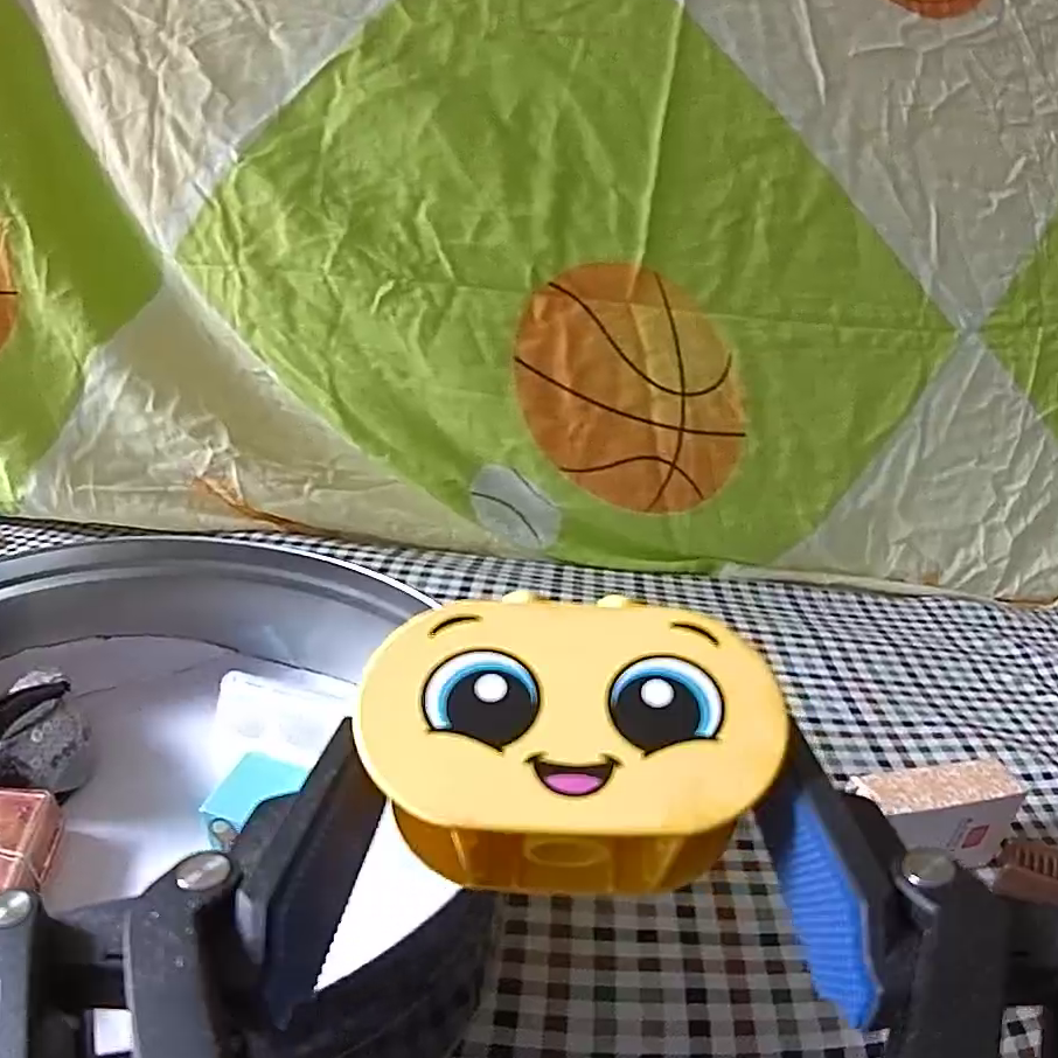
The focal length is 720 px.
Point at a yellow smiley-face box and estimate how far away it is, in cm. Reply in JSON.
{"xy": [543, 747], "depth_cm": 9.4}
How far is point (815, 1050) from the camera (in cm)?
16.0
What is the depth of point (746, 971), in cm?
19.1
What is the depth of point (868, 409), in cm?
45.2
